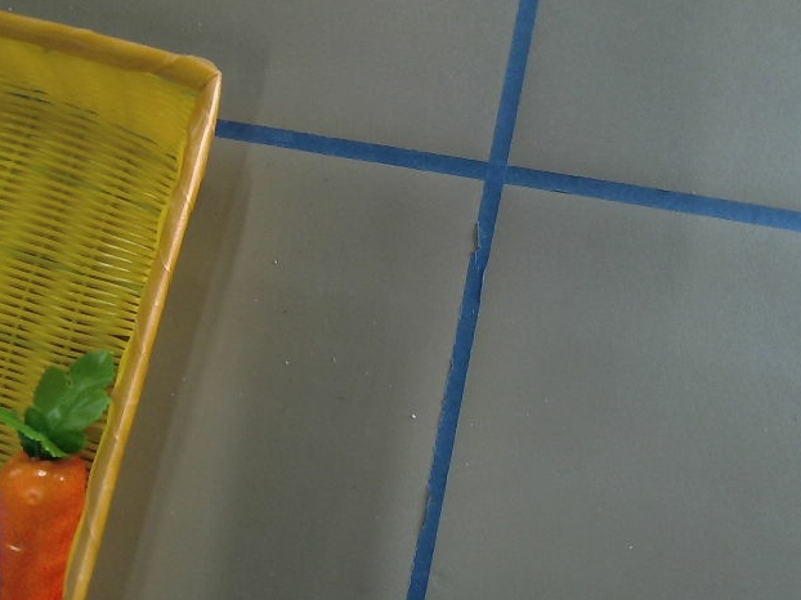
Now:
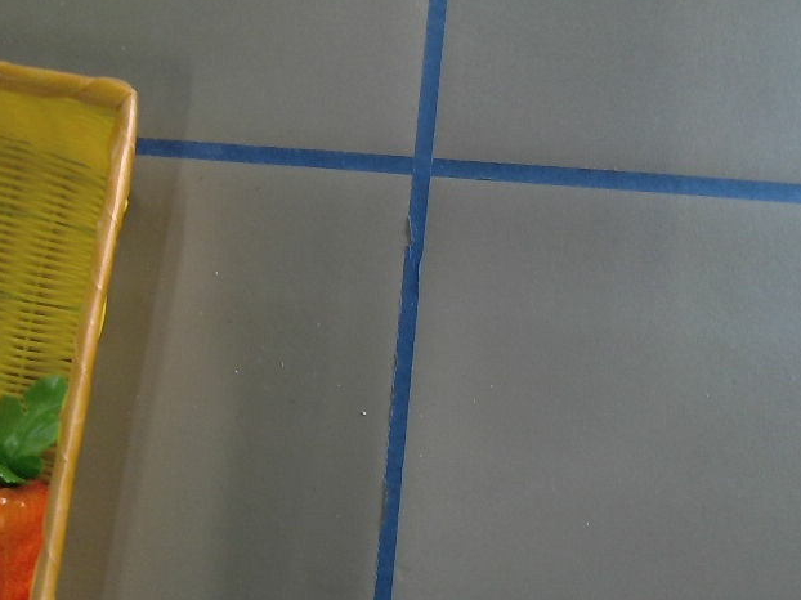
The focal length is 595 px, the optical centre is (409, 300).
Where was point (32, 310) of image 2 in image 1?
[85, 283]
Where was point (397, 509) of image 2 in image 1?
[438, 516]
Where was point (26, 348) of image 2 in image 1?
[75, 320]
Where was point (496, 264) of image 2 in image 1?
[562, 279]
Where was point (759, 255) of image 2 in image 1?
out of view
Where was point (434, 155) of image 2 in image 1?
[510, 162]
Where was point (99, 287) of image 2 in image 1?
[167, 268]
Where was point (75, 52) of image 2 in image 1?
[149, 23]
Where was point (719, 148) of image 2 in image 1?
[800, 182]
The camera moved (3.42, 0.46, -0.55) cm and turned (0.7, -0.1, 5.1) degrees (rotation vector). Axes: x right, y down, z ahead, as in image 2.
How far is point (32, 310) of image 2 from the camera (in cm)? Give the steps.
In image 1: (85, 283)
Lens distortion: small
With the camera's turn undone = (85, 283) rotated by (-0.7, 0.1, -5.1) degrees = (86, 319)
Parallax in x = 86 - 32 = 54 px
Pixels from centre = 86 - 409 = -323 px
Depth = (focal length * move right - pixels from centre * move ahead) / parallax = (595 * 3.42 - (-323) * (-0.55)) / 54 = (2034.9 - 177.65) / 54 = 1857.25 / 54 = 34.4 cm
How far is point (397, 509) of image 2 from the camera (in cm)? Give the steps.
In image 1: (438, 516)
Lens distortion: small
With the camera's turn undone = (438, 516) rotated by (-0.7, 0.1, -5.1) degrees = (459, 521)
Parallax in x = 459 - 397 = 62 px
Pixels from centre = 459 - 409 = 50 px
Depth = (focal length * move right - pixels from centre * move ahead) / parallax = (595 * 3.42 - 50 * (-0.55)) / 62 = (2034.9 - (-27.5)) / 62 = 2062.4 / 62 = 33.3 cm
